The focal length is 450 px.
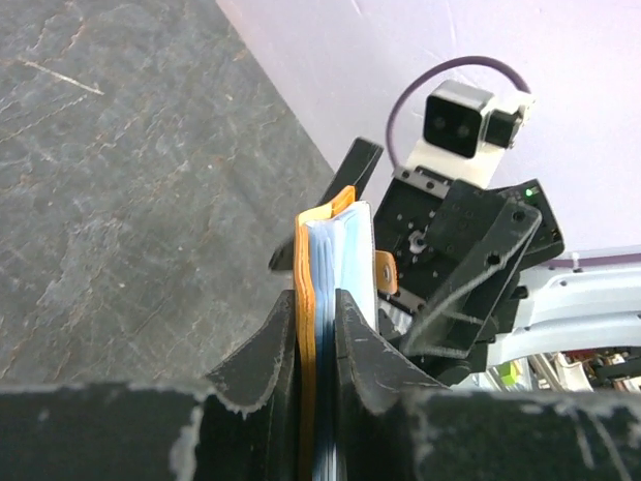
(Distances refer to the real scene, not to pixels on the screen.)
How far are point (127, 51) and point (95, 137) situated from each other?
0.445 feet

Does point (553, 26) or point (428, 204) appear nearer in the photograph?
point (428, 204)

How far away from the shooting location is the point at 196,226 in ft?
1.389

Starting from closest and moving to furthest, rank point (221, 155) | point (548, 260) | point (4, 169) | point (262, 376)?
point (262, 376) < point (4, 169) < point (548, 260) < point (221, 155)

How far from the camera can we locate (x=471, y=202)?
0.294 m

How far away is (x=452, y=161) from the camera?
1.044ft

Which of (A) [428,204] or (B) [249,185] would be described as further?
(B) [249,185]

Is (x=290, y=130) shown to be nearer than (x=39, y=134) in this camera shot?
No

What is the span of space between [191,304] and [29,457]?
1.173 ft

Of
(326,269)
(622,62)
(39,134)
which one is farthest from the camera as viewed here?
(622,62)

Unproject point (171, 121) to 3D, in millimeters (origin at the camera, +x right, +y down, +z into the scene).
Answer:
(-154, -123, 463)

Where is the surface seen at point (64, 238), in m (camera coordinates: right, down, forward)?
(-0.179, -0.001, 0.312)

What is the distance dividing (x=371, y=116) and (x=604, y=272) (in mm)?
439

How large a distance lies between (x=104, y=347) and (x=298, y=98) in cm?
55.2

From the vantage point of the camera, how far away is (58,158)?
1.104 feet

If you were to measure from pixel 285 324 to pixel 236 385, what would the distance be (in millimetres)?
36

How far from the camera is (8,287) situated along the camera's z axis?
0.269 meters

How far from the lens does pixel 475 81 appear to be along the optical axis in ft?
2.168

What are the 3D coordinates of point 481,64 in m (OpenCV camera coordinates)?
(0.235, -0.256, 0.649)

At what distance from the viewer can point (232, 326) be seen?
401 mm

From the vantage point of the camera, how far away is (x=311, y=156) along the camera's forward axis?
2.292 ft

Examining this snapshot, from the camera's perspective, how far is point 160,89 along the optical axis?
1.550 ft

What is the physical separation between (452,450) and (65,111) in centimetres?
41.2
